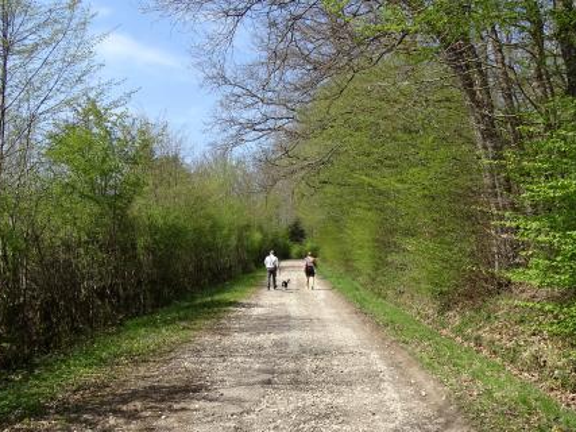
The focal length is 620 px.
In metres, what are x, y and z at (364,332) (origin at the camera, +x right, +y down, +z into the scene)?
(1.62, 2.46, 13.14)

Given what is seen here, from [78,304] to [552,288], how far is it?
9.86 m

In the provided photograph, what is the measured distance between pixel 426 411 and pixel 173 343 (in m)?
6.56

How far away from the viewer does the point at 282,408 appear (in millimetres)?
6855

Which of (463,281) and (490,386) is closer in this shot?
(490,386)

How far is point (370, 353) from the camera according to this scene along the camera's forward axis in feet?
34.5

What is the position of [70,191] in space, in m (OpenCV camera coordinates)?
(-4.87, -0.56, 13.97)

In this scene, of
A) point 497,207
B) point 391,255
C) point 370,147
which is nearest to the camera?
point 497,207

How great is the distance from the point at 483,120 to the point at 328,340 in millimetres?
5336

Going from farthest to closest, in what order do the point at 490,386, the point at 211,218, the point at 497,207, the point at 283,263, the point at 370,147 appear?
the point at 283,263 → the point at 211,218 → the point at 370,147 → the point at 497,207 → the point at 490,386

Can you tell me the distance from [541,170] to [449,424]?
13.8 ft

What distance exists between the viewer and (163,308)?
20739 millimetres

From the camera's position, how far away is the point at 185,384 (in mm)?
8236

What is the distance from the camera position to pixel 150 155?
19.4 meters

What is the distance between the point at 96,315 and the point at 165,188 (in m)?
8.73

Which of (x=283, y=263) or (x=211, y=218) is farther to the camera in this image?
(x=283, y=263)

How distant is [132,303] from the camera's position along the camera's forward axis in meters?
18.4

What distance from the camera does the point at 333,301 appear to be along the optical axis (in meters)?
21.1

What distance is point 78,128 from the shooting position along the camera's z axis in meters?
14.3

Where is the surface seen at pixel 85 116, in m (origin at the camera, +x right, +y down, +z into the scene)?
(-4.82, -2.36, 14.83)

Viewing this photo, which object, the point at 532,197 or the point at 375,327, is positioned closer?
the point at 532,197

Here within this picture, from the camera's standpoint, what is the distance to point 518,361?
377 inches

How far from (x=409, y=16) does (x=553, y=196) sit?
124 inches
